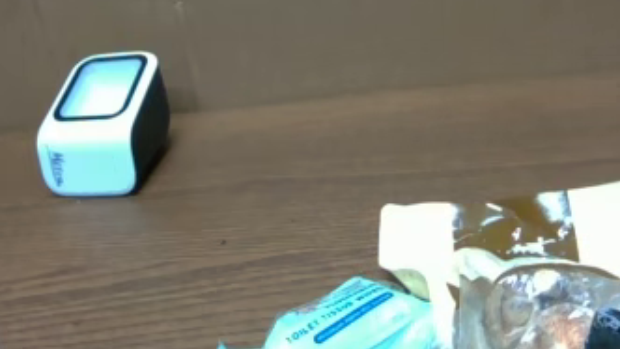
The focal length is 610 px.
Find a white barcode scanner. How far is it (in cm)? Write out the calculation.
Pixel: (101, 131)
Endpoints: (42, 124), (169, 124)
Size in pixels = 169 − 42 = 127 px
Real size ≈ 11.3 cm
Depth = focal length × real size ÷ size in pixels = 610 × 11.3 ÷ 127 = 54.3 cm
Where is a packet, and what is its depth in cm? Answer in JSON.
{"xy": [359, 329], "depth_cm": 29.0}
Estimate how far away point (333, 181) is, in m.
0.487
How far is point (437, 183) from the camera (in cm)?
46.1
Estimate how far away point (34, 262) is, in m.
0.451
